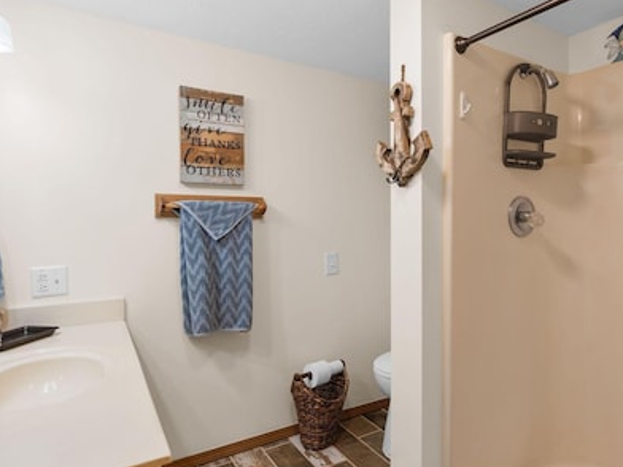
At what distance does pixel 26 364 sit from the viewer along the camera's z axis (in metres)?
1.40

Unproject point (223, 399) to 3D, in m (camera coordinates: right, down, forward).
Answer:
(-0.45, 0.89, 2.16)

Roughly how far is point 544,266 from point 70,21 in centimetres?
242

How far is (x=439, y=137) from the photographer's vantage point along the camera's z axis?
143cm

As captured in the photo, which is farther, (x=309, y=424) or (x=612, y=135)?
(x=309, y=424)

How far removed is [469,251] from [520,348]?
1.82 ft

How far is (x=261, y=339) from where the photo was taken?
224 centimetres

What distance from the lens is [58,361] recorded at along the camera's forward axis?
1446mm

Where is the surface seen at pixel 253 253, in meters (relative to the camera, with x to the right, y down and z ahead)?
(-0.30, 0.11, 2.19)

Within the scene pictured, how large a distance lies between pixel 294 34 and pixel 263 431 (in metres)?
2.17

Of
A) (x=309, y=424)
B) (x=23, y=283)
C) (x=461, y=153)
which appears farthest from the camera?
(x=309, y=424)

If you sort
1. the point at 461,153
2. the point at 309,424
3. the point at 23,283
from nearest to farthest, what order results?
the point at 461,153 < the point at 23,283 < the point at 309,424

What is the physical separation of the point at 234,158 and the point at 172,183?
34 cm

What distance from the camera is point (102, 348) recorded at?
4.88 feet

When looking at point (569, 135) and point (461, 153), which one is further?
point (569, 135)

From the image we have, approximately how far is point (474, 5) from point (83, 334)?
6.90ft

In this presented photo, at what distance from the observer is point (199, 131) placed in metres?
2.03

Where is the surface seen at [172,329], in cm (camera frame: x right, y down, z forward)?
(-68, 48, 204)

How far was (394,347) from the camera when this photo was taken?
61.7 inches

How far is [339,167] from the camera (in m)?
2.40

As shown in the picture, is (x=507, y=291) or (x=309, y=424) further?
(x=309, y=424)

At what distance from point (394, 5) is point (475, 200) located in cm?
87

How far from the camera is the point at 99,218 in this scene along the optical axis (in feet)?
6.20
